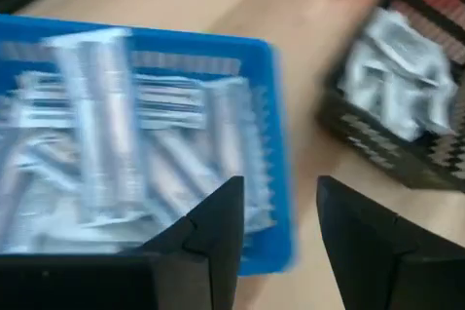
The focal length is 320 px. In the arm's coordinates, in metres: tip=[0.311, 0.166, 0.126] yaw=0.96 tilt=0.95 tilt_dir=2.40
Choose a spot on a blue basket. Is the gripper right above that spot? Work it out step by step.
Blue basket: at (190, 45)
Spot straight below the gripper: (254, 238)
Gap right in the picture: about -0.041 m
Gap up in the picture: about 0.078 m
Picture right, in the arm's axes = (cos(yaw), sin(yaw)) = (cos(0.96), sin(0.96)) = (0.574, 0.819)
Picture up, in the arm's axes = (-sin(yaw), cos(yaw)) = (-0.819, 0.574)
Move = gap right * picture right + gap up * picture up = -0.041 * (0.574, 0.819) + 0.078 * (-0.819, 0.574) = (-0.087, 0.011) m
Goal = tip + move = (0.311, 0.166) + (-0.087, 0.011) = (0.224, 0.177) m
Length of the move = sqrt((-0.087)^2 + 0.011^2) = 0.088 m
Lined up (within 0.02 m)? 0.088 >= 0.02, so no
